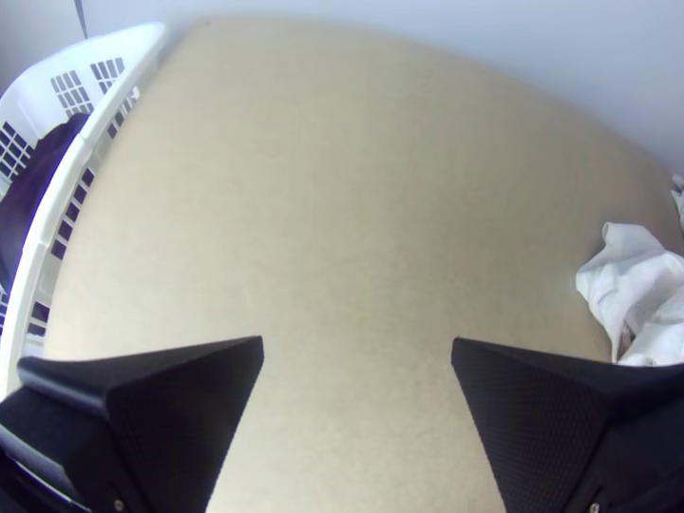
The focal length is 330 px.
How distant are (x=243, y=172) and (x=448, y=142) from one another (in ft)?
0.71

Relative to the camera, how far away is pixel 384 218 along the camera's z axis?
276 millimetres

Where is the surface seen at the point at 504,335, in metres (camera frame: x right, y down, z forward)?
(0.141, 0.069, 0.253)

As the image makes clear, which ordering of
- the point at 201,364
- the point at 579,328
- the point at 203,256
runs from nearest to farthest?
the point at 201,364 < the point at 203,256 < the point at 579,328

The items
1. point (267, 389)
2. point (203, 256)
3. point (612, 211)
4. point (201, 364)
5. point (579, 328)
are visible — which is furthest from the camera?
point (612, 211)

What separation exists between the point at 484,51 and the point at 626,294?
1.580 ft

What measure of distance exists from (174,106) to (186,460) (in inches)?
13.46

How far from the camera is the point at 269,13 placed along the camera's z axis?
1.512 feet

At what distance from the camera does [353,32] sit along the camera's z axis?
39.1cm

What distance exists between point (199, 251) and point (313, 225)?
94 mm

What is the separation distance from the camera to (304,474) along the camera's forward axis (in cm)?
19.0

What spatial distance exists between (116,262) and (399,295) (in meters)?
0.23

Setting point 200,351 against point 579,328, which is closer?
point 200,351

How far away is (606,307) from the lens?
0.25 metres

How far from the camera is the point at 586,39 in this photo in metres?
0.37

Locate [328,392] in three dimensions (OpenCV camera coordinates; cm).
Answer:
(-1.0, 9.5, 21.6)

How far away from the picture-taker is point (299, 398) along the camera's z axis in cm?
21.1

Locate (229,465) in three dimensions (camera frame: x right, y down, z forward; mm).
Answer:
(-80, 144, 184)

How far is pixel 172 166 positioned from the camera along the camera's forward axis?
0.26 meters

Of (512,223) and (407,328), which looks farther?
(512,223)

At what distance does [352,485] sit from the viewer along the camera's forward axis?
192 mm

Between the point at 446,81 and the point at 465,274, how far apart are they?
273 millimetres

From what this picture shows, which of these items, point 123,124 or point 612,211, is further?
point 612,211
